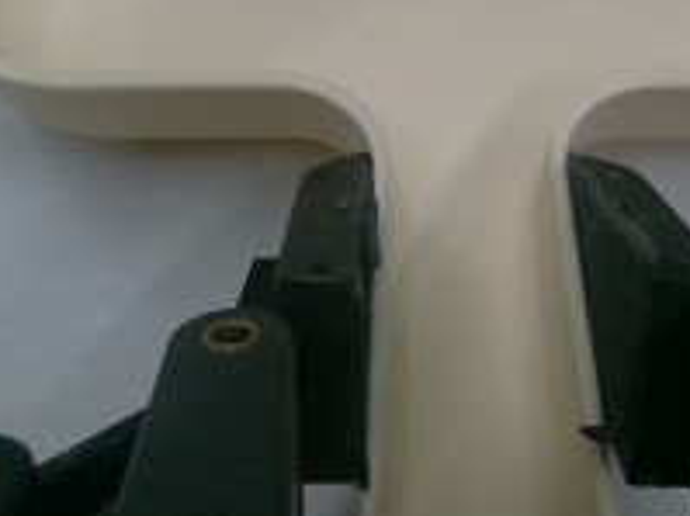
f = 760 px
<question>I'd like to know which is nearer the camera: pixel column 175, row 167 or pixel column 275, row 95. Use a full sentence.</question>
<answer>Pixel column 175, row 167 and pixel column 275, row 95 differ in depth, and the closer of them is pixel column 275, row 95.</answer>
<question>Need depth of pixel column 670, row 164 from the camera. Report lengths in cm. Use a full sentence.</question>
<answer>The distance from the camera to pixel column 670, row 164 is 10.8 cm.</answer>
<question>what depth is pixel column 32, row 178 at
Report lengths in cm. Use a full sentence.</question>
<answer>In camera coordinates, pixel column 32, row 178 has a depth of 12.9 cm.</answer>
